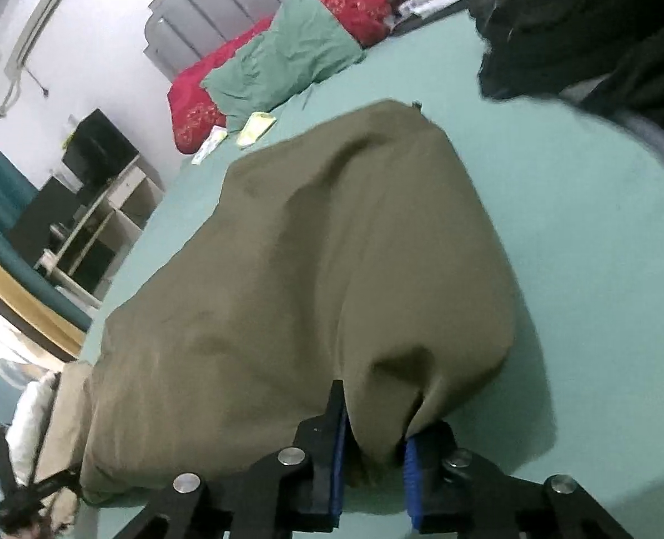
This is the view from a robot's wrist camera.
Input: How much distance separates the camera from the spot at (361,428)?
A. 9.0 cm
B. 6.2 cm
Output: A
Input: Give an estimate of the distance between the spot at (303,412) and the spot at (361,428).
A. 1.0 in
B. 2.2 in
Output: B
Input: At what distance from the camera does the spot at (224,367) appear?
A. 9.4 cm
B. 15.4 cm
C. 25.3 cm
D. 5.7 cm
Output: B
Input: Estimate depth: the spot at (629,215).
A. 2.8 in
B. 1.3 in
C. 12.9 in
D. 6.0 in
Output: D
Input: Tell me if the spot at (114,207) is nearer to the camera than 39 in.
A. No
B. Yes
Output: A
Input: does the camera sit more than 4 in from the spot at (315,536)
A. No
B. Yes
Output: B
